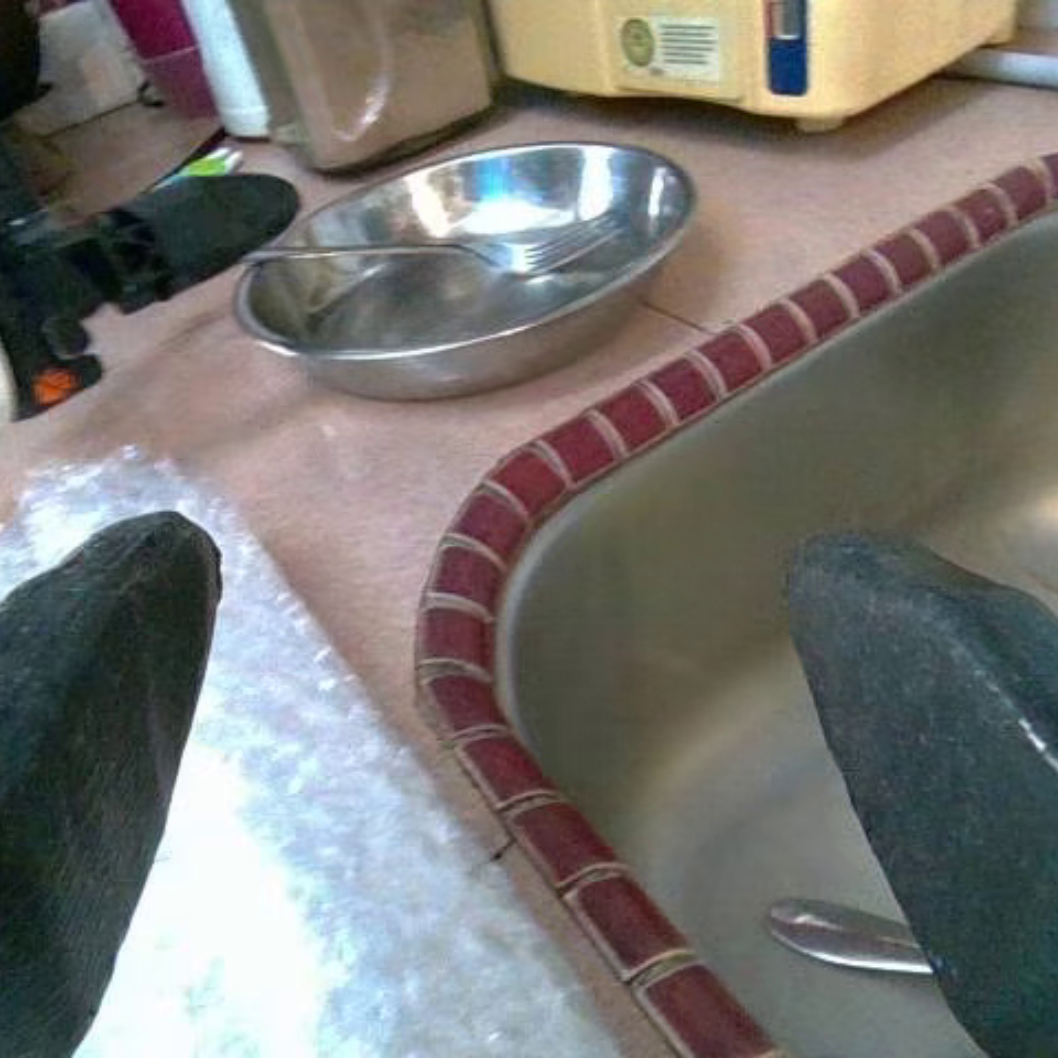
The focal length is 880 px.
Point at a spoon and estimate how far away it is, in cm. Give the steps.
Pixel: (849, 935)
Edges: (843, 968), (858, 908)
Apparent span = sqrt((858 - 843)**2 + (968 - 908)**2) = 62 px
True span ~ 2.0 cm
Depth = focal length * true span / apparent span = 880 * 2.0 / 62 = 28.4 cm
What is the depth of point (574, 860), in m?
0.158
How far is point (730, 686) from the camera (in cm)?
32.9
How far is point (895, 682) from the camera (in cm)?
7.8
